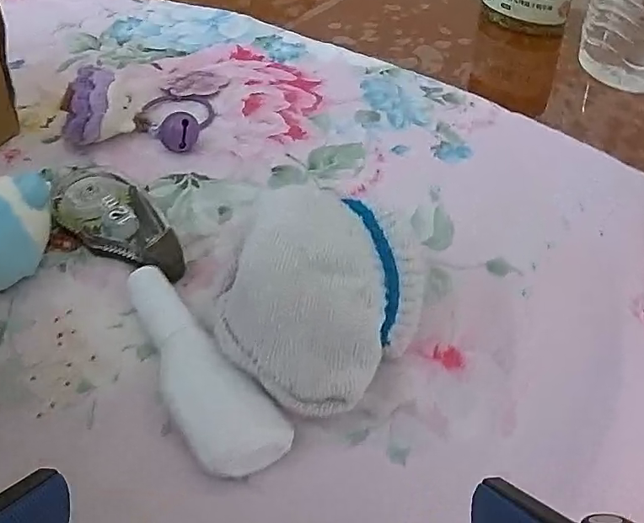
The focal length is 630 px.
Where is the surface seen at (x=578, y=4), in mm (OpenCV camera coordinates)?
(236, -240, 509)

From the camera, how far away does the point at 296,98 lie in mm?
357

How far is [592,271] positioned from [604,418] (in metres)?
0.07

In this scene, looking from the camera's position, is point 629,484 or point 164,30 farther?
point 164,30

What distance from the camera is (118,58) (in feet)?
1.30

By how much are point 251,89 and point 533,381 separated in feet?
0.77

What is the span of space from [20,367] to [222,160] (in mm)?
146

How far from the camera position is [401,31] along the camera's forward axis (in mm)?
434

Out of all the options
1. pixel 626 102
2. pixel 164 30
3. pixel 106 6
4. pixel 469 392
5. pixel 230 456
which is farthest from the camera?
pixel 106 6

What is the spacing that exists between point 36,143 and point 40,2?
9.38 inches

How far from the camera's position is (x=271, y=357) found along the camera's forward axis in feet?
0.63

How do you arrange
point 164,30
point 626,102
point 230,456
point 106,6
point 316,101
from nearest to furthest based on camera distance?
point 230,456 → point 316,101 → point 626,102 → point 164,30 → point 106,6

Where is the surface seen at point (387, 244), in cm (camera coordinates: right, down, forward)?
(2.2, -0.6, 21.7)

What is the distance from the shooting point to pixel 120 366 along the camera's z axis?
22.1 centimetres

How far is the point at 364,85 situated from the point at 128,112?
13.9cm

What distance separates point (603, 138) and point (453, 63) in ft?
0.37

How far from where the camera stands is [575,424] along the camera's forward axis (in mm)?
209

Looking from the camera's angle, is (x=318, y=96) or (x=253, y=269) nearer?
(x=253, y=269)

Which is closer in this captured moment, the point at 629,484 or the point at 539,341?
the point at 629,484

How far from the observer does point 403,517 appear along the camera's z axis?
18.4cm

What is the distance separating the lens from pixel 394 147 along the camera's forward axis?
0.32 metres

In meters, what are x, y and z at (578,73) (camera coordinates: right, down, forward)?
(0.183, -0.137, 0.408)

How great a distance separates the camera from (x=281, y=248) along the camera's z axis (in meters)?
0.20
